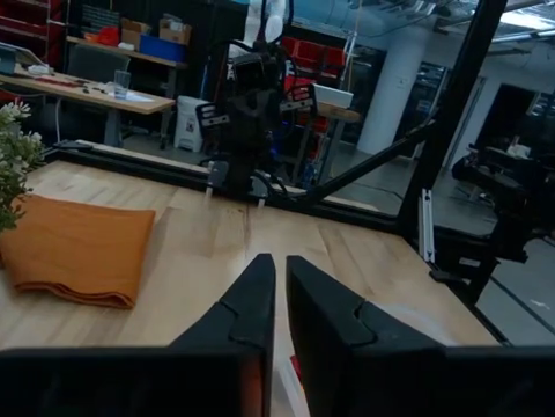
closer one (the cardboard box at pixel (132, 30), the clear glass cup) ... the clear glass cup
